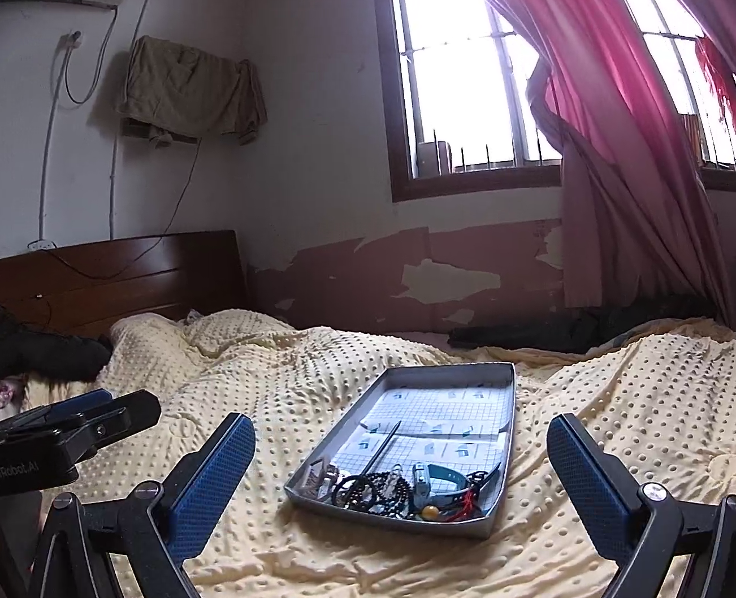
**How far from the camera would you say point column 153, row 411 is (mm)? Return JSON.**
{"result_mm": 142}

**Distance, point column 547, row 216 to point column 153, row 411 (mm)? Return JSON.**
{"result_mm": 1216}

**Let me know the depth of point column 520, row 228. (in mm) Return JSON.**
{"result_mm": 1116}

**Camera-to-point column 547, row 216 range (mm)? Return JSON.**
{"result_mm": 1060}

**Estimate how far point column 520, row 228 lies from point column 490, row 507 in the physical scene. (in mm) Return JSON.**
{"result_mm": 1023}

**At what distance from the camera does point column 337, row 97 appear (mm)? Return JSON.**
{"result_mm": 1378}

